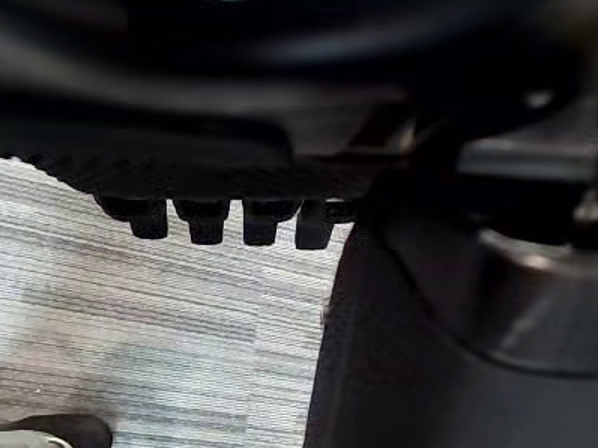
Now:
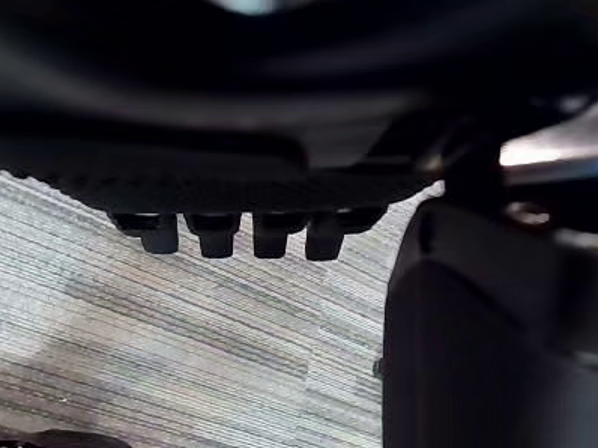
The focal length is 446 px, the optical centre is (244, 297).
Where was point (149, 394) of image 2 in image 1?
[110, 376]
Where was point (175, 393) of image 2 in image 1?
[133, 371]
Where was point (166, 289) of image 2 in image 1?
[112, 283]
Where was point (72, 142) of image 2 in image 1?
on the gripper
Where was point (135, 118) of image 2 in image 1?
on the gripper
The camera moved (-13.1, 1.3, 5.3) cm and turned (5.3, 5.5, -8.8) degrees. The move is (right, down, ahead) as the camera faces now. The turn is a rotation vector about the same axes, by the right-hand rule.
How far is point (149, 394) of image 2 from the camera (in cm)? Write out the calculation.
In image 1: (110, 376)
Lens distortion: small
Without the rotation = (110, 376) rotated by (-5.3, -5.5, 8.8) degrees = (44, 397)
Shift in x = 44 - 149 = -105 px
Pixels from centre = 44 - 244 = -200 px
Depth = (focal length * move right - pixels from centre * move ahead) / shift = (446 * (-13.1) - (-200) * 5.3) / (-105) = (-5842.6 - (-1060)) / (-105) = -4782.6 / (-105) = 45.5 cm
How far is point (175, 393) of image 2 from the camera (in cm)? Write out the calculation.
In image 1: (133, 371)
Lens distortion: small
Without the rotation = (133, 371) rotated by (-5.3, -5.5, 8.8) degrees = (70, 395)
Shift in x = 70 - 175 = -105 px
Pixels from centre = 70 - 244 = -174 px
Depth = (focal length * move right - pixels from centre * move ahead) / shift = (446 * (-13.1) - (-174) * 5.3) / (-105) = (-5842.6 - (-922.2)) / (-105) = -4920.4 / (-105) = 46.9 cm
